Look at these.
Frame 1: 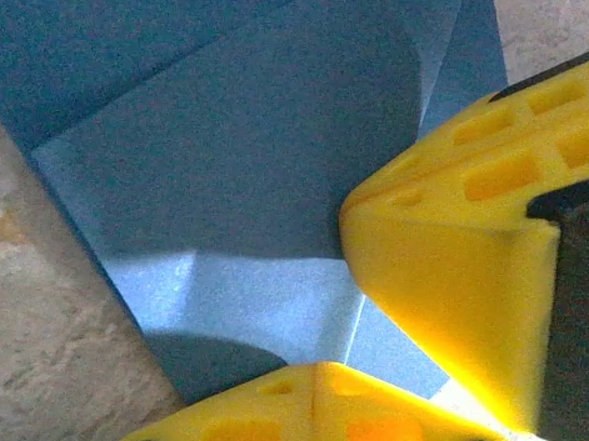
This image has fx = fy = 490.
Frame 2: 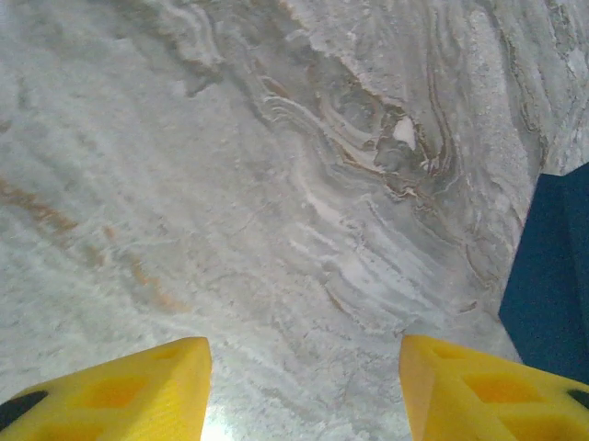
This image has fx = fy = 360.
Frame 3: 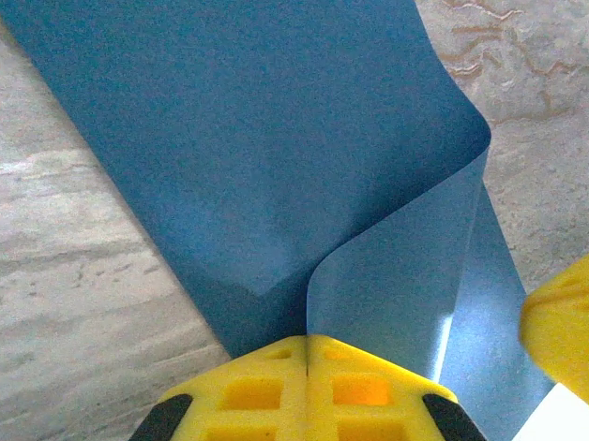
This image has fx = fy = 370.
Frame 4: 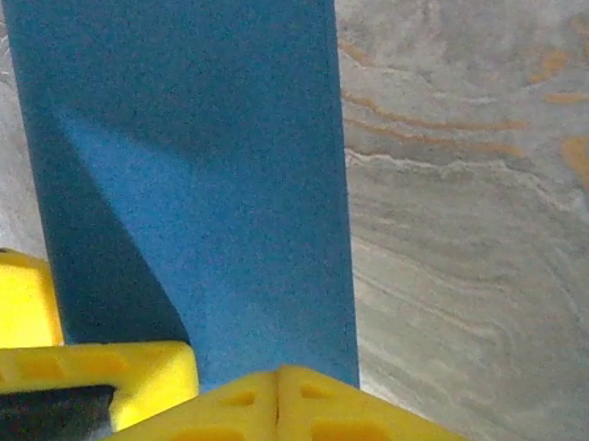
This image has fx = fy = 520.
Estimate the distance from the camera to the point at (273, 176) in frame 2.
172 mm.
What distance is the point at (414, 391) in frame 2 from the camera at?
I'd say 84 mm.
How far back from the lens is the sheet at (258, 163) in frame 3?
Maybe 86 mm.
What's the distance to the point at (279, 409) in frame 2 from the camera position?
The depth is 182 mm.
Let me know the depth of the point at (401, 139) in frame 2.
I'd estimate 222 mm.
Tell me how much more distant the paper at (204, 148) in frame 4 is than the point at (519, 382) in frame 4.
The gap is 28 mm.
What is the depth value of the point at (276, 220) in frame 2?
It's about 174 mm away.
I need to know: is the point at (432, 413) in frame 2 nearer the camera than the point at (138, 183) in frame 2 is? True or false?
True.
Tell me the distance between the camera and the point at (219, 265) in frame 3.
Roughly 84 mm from the viewpoint.
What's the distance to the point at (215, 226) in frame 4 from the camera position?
Roughly 115 mm.
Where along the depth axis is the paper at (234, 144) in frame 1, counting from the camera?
I'd estimate 74 mm.
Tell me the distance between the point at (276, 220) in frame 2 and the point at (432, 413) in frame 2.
That's roughly 115 mm.
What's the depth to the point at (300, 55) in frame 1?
78 mm, roughly.
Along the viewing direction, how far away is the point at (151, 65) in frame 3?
About 76 mm.
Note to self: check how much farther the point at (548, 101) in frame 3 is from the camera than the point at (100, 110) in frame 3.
Around 58 mm deeper.
